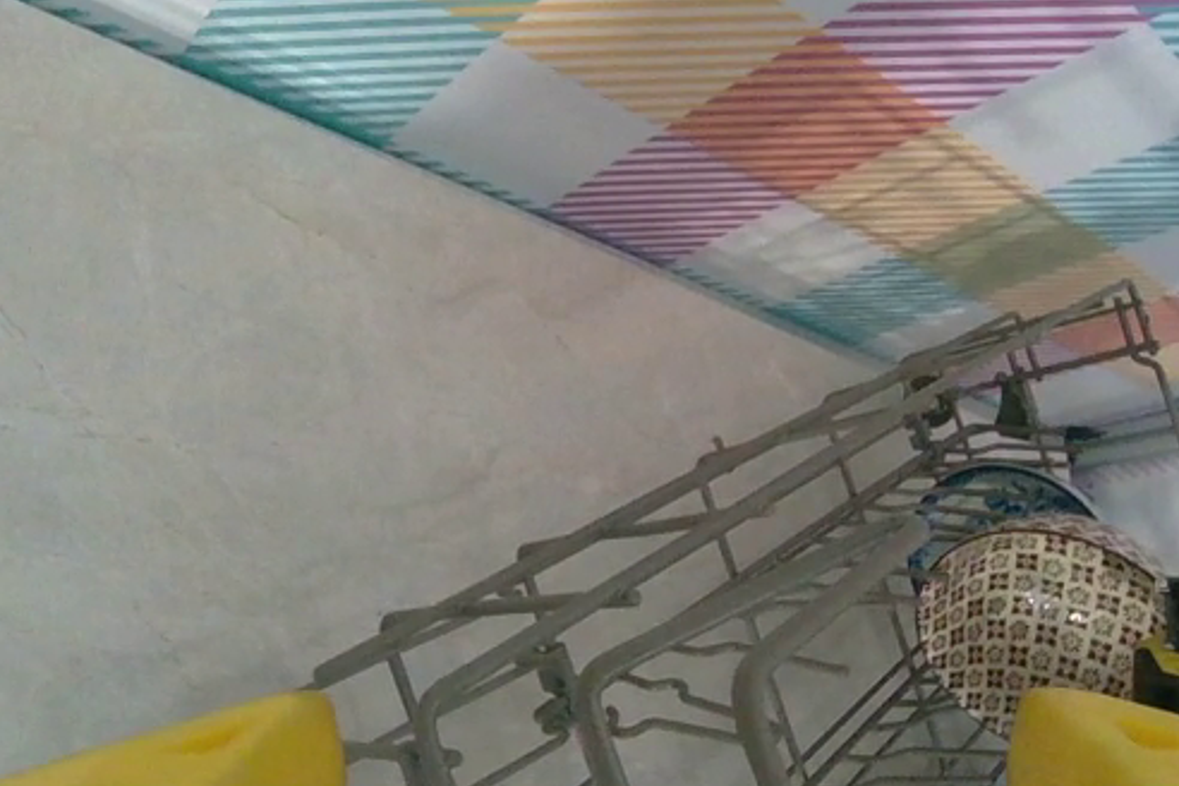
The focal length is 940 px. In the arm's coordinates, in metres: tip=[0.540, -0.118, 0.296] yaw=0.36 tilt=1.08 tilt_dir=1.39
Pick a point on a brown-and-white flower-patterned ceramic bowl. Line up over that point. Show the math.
Brown-and-white flower-patterned ceramic bowl: at (1046, 597)
Going straight down, the gripper lands at: (25, 771)
Offset right in the image ≈ 0.323 m
Offset up in the image ≈ 0.067 m
Image right, in the arm's axes = (cos(yaw), sin(yaw)) = (cos(0.36), sin(0.36)) = (0.936, 0.352)
Image up, in the arm's axes = (-sin(yaw), cos(yaw)) = (-0.352, 0.936)
Move = offset right × image right + offset up × image up = 0.323 × (0.936, 0.352) + 0.067 × (-0.352, 0.936) = (0.279, 0.176) m
New position = tip + move = (0.540, -0.118) + (0.279, 0.176) = (0.819, 0.058) m
Length of the move = √(0.279² + 0.176²) = 0.330 m
Lined up to begin with (within 0.02 m)? 0.330 ≥ 0.02, so no
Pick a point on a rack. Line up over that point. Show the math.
Rack: at (672, 739)
Going straight down, the gripper lands at: (25, 771)
Offset right in the image ≈ 0.255 m
Offset up in the image ≈ 0.015 m
Image right, in the arm's axes = (cos(yaw), sin(yaw)) = (cos(0.36), sin(0.36)) = (0.936, 0.352)
Image up, in the arm's axes = (-sin(yaw), cos(yaw)) = (-0.352, 0.936)
Move = offset right × image right + offset up × image up = 0.255 × (0.936, 0.352) + 0.015 × (-0.352, 0.936) = (0.233, 0.104) m
New position = tip + move = (0.540, -0.118) + (0.233, 0.104) = (0.773, -0.014) m
Length of the move = √(0.233² + 0.104²) = 0.255 m
Lined up to begin with (within 0.02 m)? 0.255 ≥ 0.02, so no
